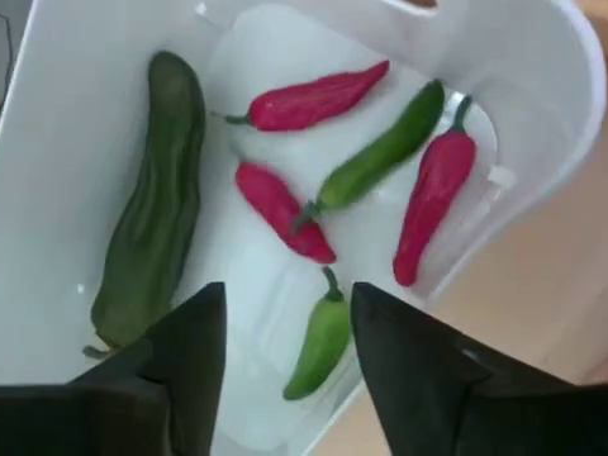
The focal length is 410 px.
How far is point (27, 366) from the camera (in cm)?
18.0
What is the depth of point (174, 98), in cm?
15.6
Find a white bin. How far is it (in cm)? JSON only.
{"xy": [509, 51], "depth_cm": 8.5}
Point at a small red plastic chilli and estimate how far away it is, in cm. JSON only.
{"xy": [447, 160], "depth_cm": 13.3}
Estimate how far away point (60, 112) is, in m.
0.14
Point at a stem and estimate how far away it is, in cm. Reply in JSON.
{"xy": [456, 127], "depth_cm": 13.7}
